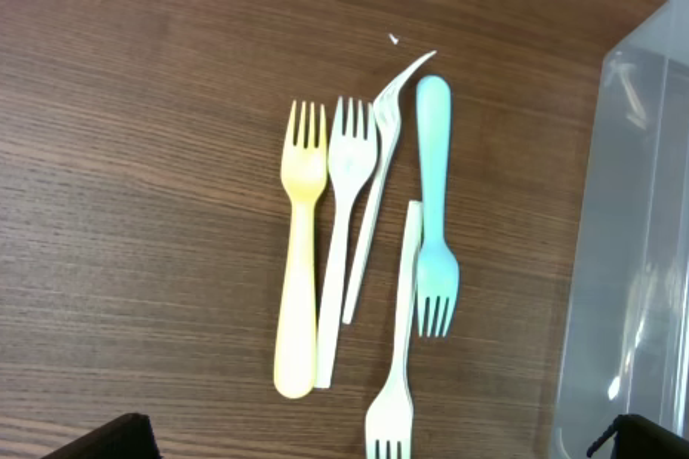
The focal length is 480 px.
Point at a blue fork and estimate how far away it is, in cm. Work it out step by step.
Pixel: (433, 208)
Opposite edges: (437, 76), (437, 336)
Size in the image = 336 - 76 = 260 px
Actual size ≈ 15.8 cm
Depth = focal length * actual size / size in the image = 480 * 15.8 / 260 = 29.2 cm
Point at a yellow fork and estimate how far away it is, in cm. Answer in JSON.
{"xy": [300, 253], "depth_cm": 26.1}
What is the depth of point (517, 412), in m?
0.29
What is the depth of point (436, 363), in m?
0.28
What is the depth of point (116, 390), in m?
0.23
